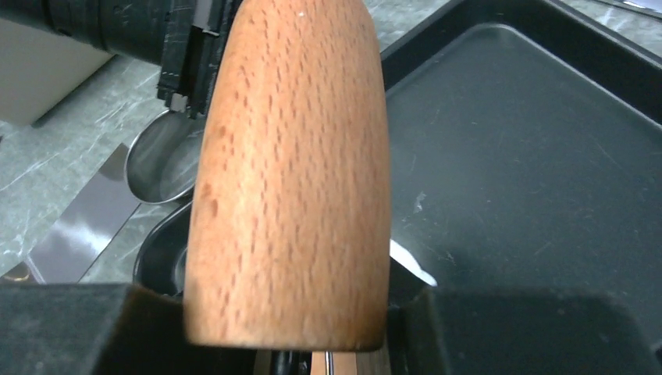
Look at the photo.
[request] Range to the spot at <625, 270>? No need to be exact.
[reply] Relative to the camera, the spot at <625, 270> sits at a depth of 7 inches.
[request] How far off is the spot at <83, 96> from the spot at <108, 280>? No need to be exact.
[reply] Going straight from the spot at <108, 280> to the spot at <83, 96> covers 9 inches.
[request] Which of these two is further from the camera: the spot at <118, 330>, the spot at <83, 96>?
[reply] Of the spot at <118, 330> and the spot at <83, 96>, the one farther from the camera is the spot at <83, 96>.
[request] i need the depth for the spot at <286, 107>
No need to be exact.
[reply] The spot at <286, 107> has a depth from the camera of 2 inches.
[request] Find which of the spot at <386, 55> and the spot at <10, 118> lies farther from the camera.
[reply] In terms of distance to the camera, between the spot at <386, 55> and the spot at <10, 118> the larger belongs to the spot at <10, 118>.
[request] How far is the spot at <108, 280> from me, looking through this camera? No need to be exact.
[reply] Measured from the camera, the spot at <108, 280> is 11 inches away.
